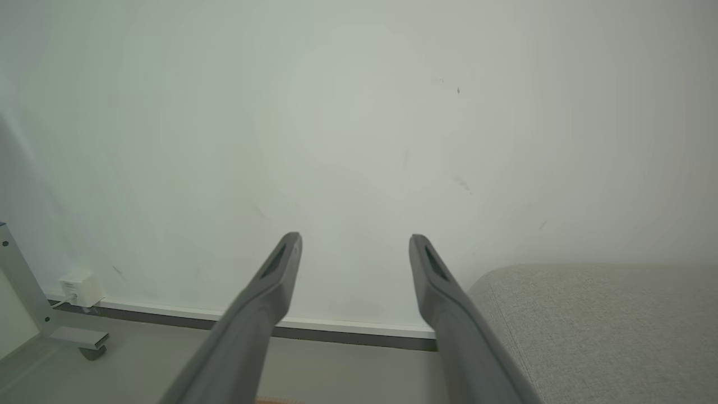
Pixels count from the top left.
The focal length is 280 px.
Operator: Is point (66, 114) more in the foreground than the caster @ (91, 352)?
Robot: yes
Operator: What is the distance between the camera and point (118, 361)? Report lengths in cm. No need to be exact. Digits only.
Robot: 70
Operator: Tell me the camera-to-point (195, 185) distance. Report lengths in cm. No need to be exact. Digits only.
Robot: 61
